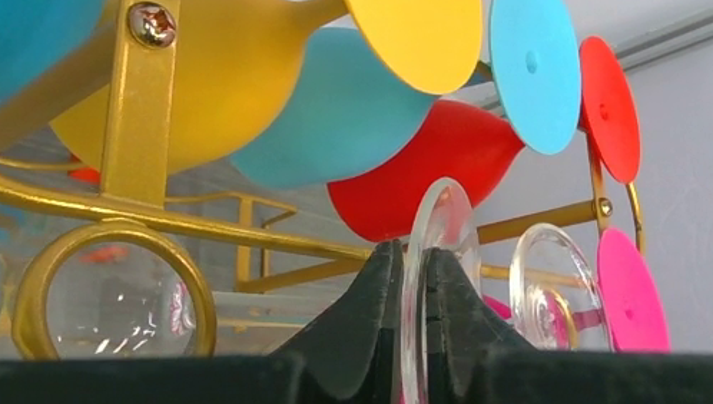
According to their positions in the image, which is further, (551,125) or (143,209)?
(551,125)

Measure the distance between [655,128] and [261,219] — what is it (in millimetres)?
489

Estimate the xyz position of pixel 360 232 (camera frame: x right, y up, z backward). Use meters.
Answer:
(0.003, -0.019, -0.380)

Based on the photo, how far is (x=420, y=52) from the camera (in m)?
0.181

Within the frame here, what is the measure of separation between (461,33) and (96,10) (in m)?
0.117

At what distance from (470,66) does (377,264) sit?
0.094 meters

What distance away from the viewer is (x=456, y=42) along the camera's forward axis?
0.196 m

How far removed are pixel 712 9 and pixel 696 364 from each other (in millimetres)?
786

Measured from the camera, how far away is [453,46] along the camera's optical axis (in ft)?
0.637

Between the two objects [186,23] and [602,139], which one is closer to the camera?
[186,23]

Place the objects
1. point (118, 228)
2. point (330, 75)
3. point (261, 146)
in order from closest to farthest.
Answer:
point (118, 228) < point (330, 75) < point (261, 146)

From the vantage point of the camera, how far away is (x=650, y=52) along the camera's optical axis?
0.727 m

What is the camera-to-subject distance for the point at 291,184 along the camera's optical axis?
33.1cm

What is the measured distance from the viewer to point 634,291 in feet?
0.906

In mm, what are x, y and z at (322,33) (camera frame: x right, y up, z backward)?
(-15, 80, -295)

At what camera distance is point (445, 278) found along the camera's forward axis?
0.119 m

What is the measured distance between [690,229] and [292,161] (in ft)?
1.802

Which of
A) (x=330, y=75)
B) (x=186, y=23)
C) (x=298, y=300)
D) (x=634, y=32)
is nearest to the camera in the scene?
(x=186, y=23)

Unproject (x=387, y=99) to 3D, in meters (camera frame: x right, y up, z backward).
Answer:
(0.015, 0.047, -0.282)

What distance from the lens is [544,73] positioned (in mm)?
249

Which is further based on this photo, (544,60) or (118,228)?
(544,60)

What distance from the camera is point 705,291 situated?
643 millimetres
